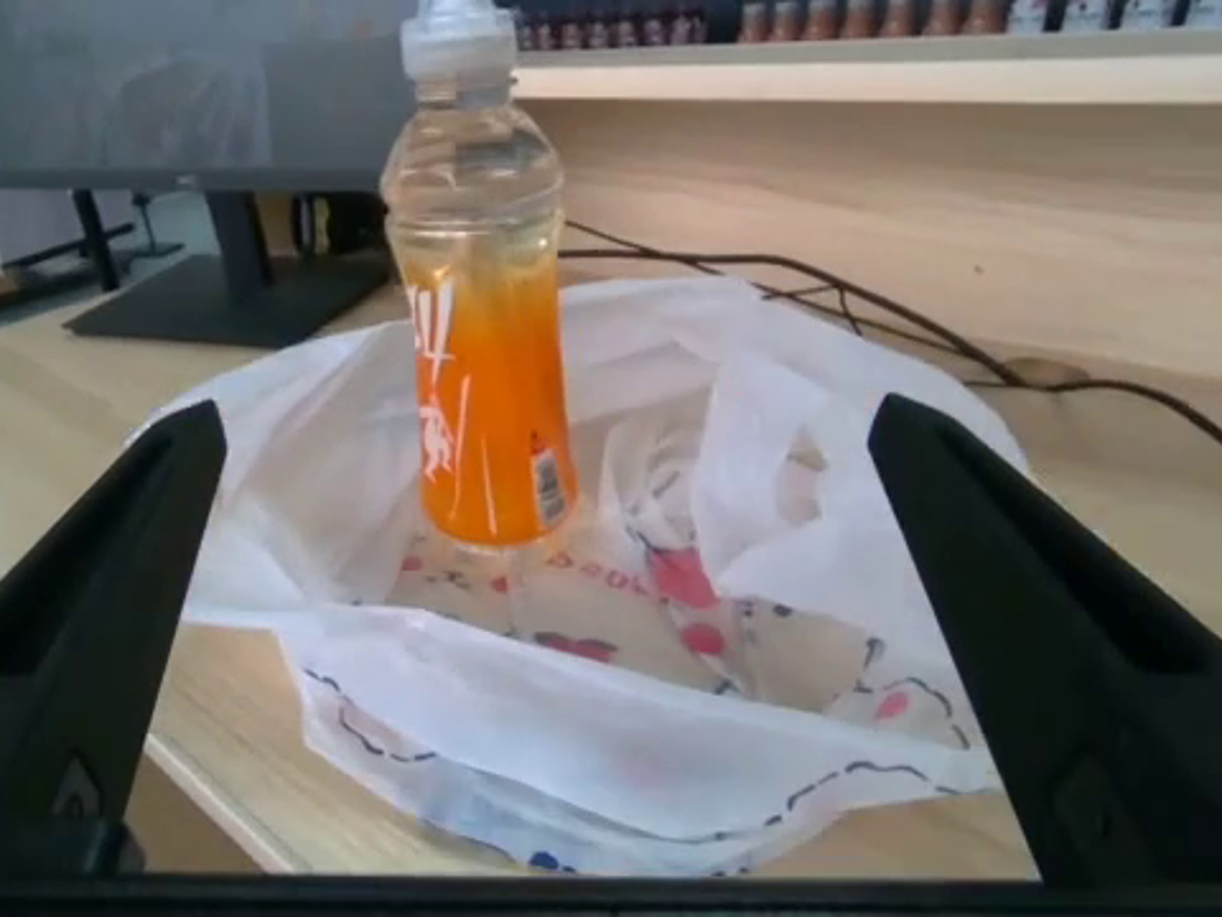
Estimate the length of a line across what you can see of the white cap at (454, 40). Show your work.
True size ≈ 3.7 cm
Edges: (403, 40), (512, 40)
Size in the image = 512 - 403 = 109 px
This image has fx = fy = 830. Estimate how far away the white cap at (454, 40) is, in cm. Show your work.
Depth = focal length * true size / size in the image = 830 * 3.7 / 109 = 28.2 cm
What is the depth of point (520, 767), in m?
0.247
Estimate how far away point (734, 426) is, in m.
0.326
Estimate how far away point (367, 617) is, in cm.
27.0
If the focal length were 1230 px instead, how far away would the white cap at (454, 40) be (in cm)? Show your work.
Depth = focal length * true size / size in the image = 1230 * 3.7 / 109 = 41.8 cm
